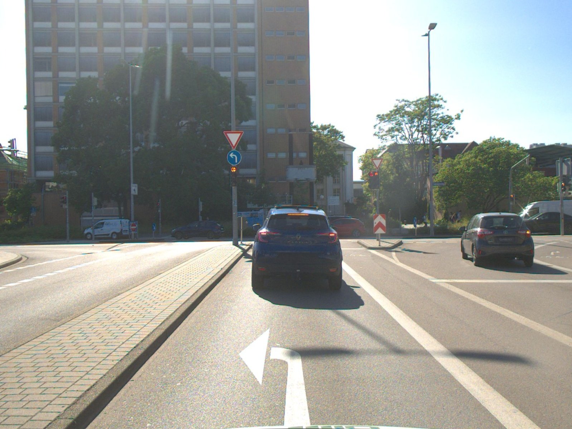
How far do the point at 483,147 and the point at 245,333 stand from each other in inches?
2057

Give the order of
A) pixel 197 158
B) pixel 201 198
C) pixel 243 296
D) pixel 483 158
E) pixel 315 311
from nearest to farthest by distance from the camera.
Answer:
1. pixel 315 311
2. pixel 243 296
3. pixel 483 158
4. pixel 201 198
5. pixel 197 158

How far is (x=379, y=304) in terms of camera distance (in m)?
9.70

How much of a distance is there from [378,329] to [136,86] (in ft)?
224

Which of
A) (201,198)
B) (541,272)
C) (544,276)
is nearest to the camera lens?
(544,276)

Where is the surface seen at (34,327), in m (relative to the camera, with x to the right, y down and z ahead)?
(-3.38, 1.45, 7.88)

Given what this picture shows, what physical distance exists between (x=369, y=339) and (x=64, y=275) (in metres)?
10.4

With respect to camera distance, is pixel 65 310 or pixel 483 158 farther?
pixel 483 158

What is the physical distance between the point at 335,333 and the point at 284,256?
11.6 feet

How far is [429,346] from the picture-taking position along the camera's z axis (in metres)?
6.70

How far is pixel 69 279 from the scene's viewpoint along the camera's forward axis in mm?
13990

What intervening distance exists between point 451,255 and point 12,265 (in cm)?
1496

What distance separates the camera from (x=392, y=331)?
7462mm

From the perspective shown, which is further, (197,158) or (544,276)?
(197,158)

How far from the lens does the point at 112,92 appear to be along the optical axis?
66.5 meters

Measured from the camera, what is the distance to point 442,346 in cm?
676

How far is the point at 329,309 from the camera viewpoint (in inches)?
356

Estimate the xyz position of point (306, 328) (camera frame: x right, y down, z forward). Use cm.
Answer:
(27, 144, 766)

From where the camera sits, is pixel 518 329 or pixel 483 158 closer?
pixel 518 329

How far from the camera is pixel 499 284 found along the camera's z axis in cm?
1239

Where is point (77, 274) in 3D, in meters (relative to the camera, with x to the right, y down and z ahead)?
(-5.44, 1.48, 15.23)

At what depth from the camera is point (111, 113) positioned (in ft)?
203

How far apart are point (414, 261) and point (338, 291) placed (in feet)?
24.4
